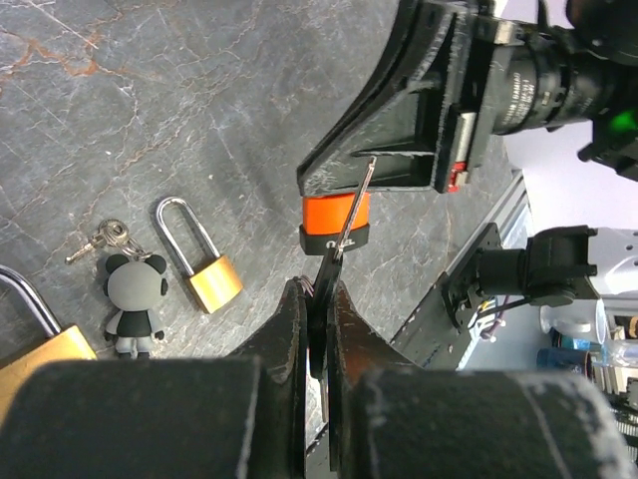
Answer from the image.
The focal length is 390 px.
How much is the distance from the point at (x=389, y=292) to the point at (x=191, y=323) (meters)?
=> 0.215 m
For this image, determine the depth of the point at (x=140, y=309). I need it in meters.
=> 0.202 m
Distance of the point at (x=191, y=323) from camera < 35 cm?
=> Yes
